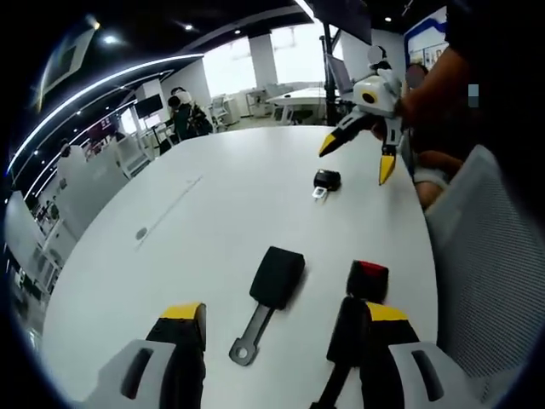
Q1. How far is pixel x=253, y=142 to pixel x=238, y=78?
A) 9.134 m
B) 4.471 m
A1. B)

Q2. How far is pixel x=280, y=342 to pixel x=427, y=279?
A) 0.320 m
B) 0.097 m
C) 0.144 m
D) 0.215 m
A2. D)

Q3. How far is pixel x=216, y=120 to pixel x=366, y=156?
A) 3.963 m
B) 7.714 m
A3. A)

